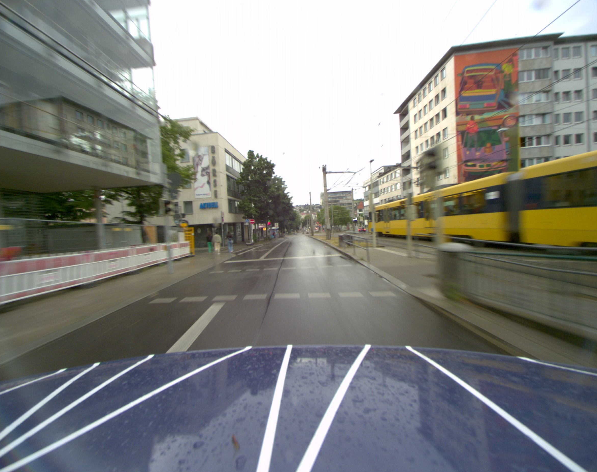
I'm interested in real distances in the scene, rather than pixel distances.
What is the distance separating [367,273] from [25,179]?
50.7 feet

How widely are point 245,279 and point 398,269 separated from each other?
554cm

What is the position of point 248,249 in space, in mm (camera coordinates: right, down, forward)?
(-5200, 1308, 23315)

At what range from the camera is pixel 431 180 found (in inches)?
191

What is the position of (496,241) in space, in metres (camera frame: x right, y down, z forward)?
(8.87, 0.24, 10.75)

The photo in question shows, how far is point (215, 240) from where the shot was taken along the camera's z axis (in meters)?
16.8

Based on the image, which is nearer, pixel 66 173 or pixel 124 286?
pixel 124 286

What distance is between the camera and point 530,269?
8.03m

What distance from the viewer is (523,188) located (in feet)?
31.5

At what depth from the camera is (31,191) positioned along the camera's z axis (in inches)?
503

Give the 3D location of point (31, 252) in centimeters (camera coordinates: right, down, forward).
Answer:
(-1616, 99, 1335)

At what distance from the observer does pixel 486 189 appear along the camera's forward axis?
11101mm

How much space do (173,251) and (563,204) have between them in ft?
56.0

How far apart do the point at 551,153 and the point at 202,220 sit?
147 feet

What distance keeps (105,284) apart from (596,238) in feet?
51.9

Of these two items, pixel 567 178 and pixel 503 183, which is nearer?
pixel 567 178

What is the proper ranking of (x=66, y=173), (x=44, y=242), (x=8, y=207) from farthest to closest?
(x=44, y=242) > (x=8, y=207) > (x=66, y=173)

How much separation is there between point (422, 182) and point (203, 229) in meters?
27.7

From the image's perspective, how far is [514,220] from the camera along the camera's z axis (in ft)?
32.9

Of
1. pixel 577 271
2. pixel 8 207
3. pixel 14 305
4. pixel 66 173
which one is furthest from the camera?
pixel 8 207

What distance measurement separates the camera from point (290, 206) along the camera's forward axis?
40593 millimetres

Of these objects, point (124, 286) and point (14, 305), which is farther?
point (124, 286)

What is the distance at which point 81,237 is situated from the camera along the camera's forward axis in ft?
54.5
